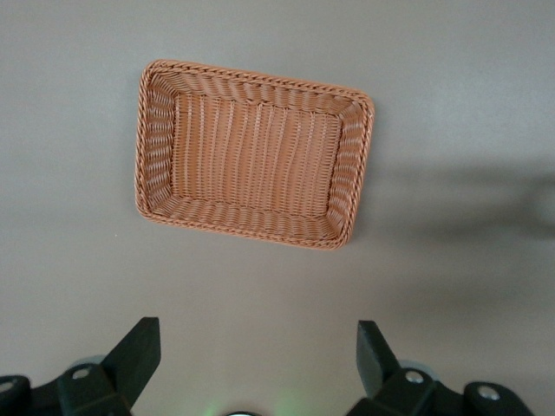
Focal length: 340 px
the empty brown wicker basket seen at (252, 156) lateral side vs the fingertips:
left
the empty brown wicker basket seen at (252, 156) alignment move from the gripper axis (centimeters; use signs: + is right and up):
-3.6, 11.9
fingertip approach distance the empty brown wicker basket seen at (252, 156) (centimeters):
40.6
